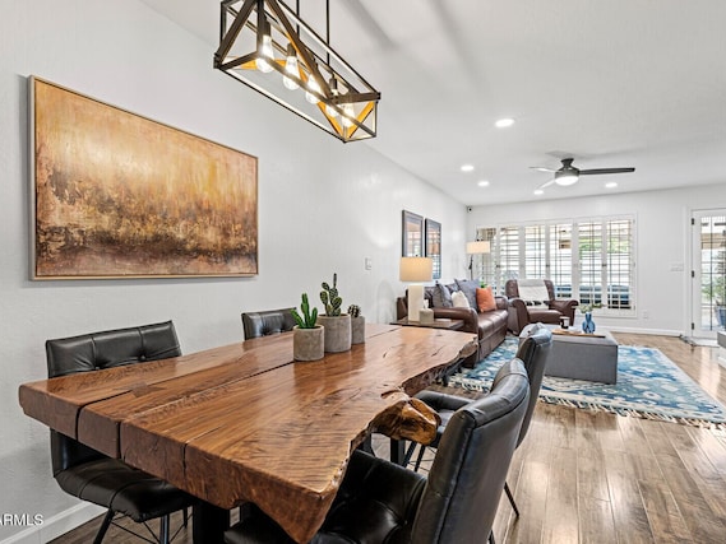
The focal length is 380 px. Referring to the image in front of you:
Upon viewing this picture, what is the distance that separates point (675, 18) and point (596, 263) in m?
5.69

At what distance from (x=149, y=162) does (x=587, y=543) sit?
109 inches

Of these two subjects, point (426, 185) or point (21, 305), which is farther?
point (426, 185)

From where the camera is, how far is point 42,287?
1.64 m

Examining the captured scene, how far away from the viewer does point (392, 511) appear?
41.3 inches

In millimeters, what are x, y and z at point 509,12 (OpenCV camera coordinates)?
(820, -1452, 2100)

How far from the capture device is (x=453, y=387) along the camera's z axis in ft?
11.8

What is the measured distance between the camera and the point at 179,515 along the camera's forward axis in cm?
187

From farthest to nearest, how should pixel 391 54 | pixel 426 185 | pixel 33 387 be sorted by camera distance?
pixel 426 185
pixel 391 54
pixel 33 387

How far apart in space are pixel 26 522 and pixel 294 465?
5.60 ft

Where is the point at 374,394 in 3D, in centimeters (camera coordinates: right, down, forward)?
(3, 36, 110)

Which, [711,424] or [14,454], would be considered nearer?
[14,454]

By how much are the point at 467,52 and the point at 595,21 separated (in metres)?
0.72

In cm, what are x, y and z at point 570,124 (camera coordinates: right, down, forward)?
(204, -145, 369)

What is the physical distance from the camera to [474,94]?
3.08 metres

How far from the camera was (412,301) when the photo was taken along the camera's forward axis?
4.37m

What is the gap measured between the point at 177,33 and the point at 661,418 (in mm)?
4281

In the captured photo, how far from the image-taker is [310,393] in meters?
1.11

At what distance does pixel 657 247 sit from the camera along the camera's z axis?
6.60 m

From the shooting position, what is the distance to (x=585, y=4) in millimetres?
2055

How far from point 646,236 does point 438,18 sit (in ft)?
21.4

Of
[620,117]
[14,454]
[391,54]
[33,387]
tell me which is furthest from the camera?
[620,117]

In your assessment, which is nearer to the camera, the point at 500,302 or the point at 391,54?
the point at 391,54
